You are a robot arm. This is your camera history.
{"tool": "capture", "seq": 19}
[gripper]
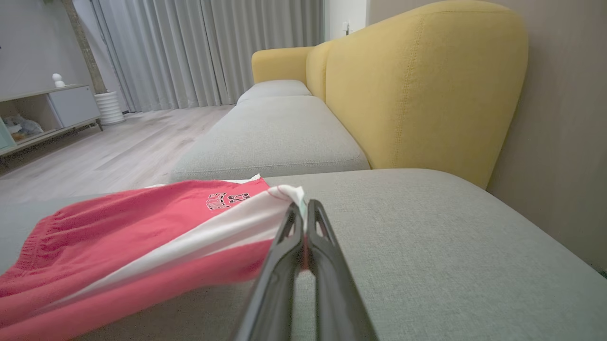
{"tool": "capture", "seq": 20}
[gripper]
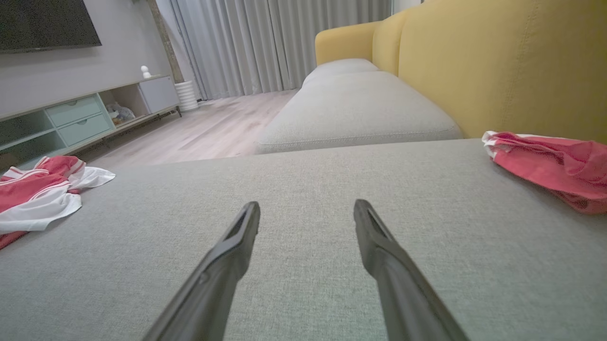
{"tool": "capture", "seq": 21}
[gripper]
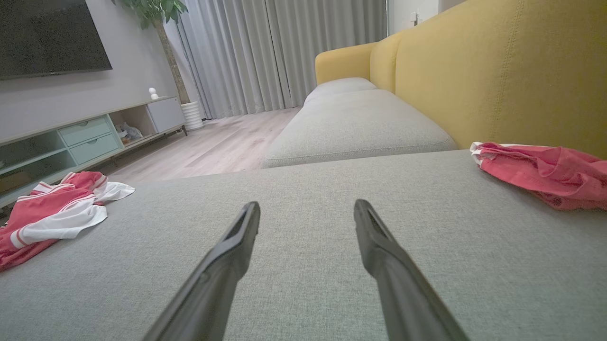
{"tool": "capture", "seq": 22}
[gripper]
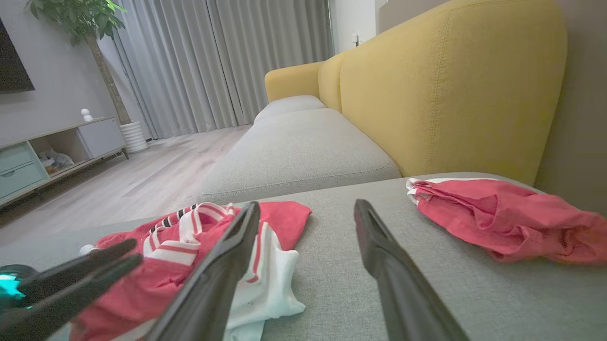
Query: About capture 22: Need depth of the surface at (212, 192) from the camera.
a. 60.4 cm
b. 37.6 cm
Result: a.
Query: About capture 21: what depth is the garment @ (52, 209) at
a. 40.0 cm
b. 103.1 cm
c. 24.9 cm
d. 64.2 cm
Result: a.
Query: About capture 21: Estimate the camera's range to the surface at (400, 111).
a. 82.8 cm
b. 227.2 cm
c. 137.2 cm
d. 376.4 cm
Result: a.
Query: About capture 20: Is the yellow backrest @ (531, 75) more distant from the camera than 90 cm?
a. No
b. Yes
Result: a.
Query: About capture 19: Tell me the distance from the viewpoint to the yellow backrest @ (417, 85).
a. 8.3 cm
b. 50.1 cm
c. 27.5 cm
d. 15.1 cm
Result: b.
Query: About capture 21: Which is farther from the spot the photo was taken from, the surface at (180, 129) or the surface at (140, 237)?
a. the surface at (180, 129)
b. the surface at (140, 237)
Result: a.
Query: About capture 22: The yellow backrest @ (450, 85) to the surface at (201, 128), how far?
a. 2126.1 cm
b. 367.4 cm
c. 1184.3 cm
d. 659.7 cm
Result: b.
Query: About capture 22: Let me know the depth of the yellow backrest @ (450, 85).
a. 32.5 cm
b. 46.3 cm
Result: b.
